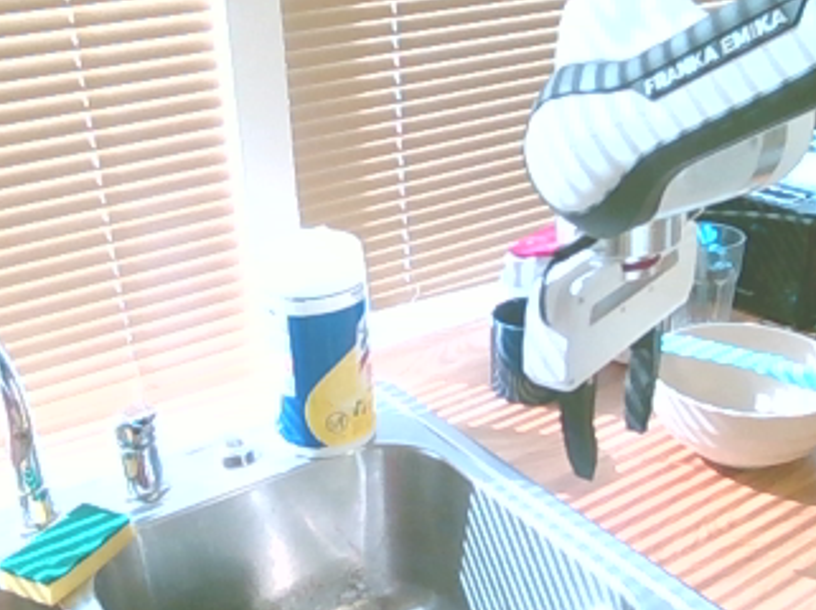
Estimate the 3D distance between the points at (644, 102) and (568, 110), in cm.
4.8
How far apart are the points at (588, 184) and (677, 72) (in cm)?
8.0
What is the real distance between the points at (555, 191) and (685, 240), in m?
0.248
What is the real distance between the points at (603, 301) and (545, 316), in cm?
5.6
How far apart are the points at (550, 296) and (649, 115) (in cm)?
18.0
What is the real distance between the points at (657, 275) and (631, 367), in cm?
8.8
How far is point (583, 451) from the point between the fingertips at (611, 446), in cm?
5.6
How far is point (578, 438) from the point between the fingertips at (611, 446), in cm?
6.3
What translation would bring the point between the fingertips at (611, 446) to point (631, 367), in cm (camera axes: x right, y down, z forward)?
1.9, -6.1, 1.1
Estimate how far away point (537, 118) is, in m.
0.568
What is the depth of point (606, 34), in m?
0.635
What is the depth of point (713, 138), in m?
0.487
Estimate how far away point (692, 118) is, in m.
0.491
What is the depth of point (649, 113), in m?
0.509
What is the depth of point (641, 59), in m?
0.510
